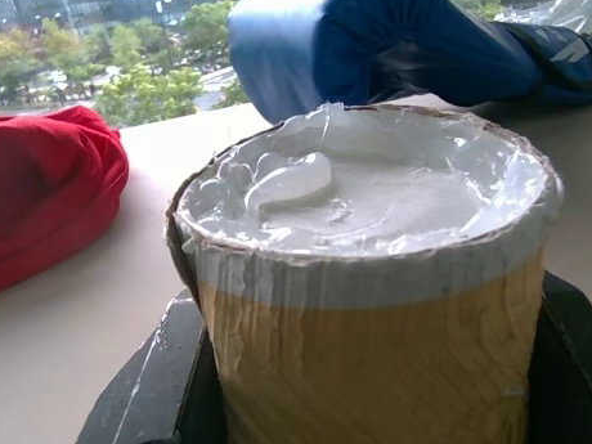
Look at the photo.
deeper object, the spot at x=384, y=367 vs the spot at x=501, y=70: The spot at x=501, y=70.
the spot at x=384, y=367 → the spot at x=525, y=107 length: 395 mm.
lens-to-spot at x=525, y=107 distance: 395 mm.
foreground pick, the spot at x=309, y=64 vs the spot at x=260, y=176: The spot at x=260, y=176.
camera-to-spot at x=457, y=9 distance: 276 mm.
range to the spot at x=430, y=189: 72 mm.
